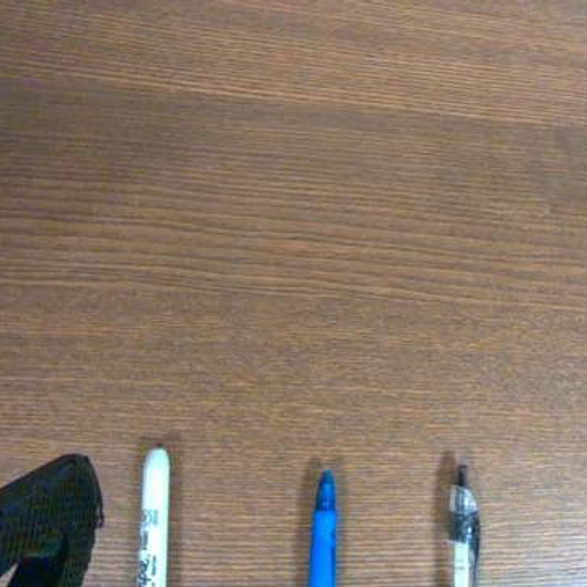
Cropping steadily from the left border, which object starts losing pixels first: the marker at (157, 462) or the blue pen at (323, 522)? the marker
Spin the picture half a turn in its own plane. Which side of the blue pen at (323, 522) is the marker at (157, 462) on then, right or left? right
